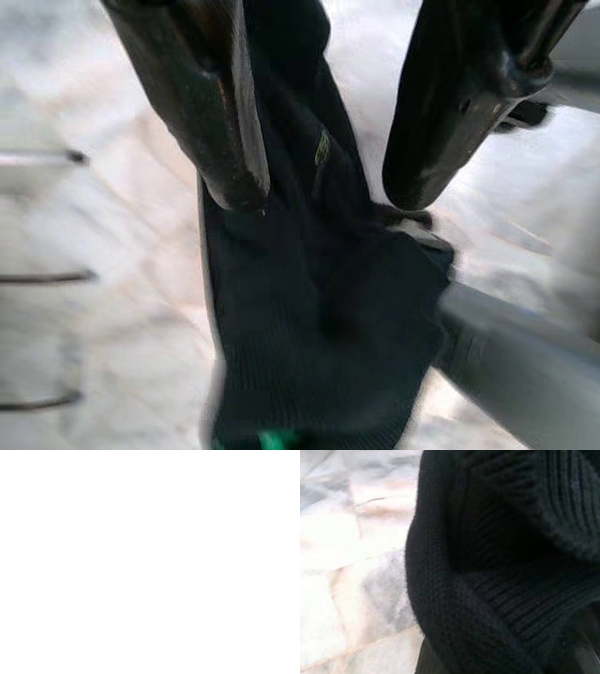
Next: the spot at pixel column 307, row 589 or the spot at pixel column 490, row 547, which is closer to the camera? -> The spot at pixel column 490, row 547
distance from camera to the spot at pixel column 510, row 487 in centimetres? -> About 6.3 cm
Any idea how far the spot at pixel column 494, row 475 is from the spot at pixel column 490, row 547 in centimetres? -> About 1.7 cm
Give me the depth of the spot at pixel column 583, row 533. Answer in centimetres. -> About 6.3 cm
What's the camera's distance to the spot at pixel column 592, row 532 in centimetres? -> About 6.3 cm
